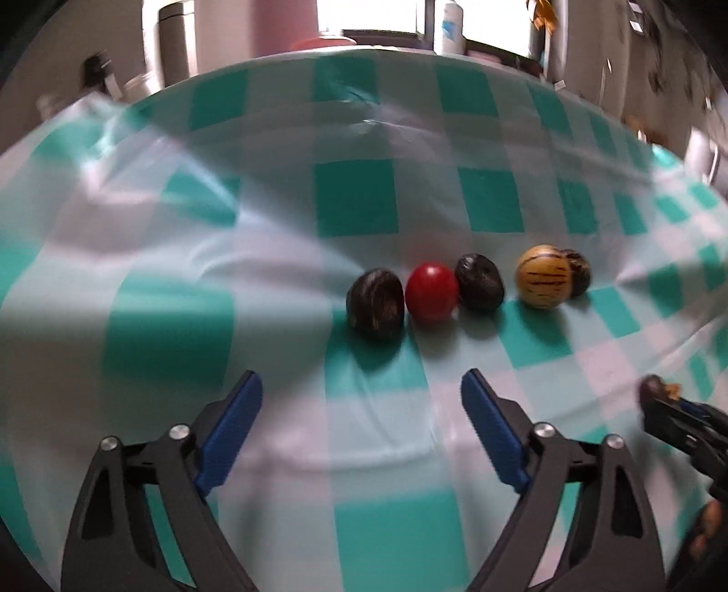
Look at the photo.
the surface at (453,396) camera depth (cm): 14
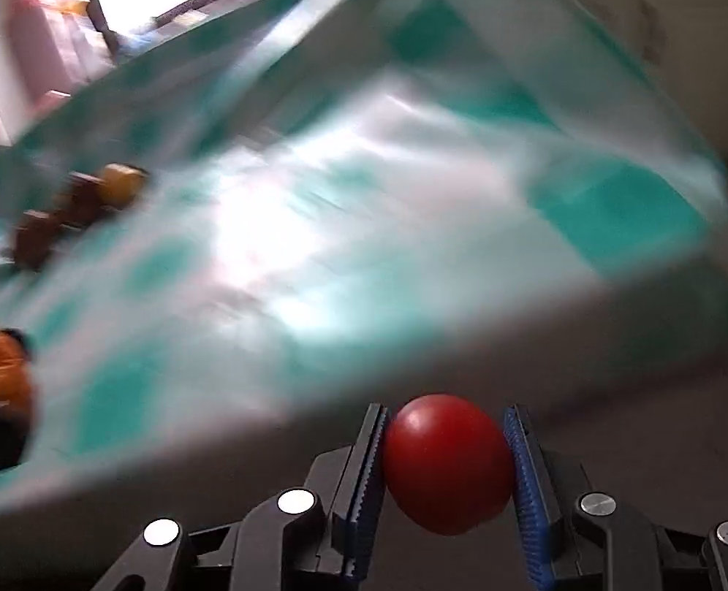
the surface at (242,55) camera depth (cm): 50
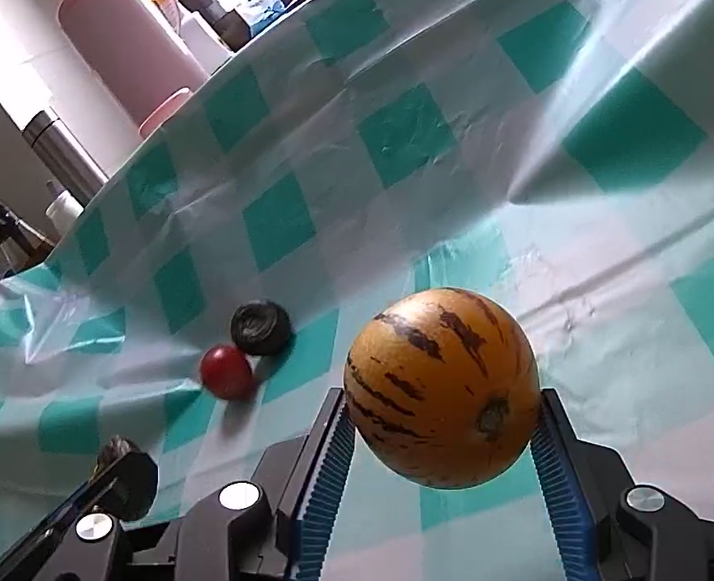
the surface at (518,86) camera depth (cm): 28
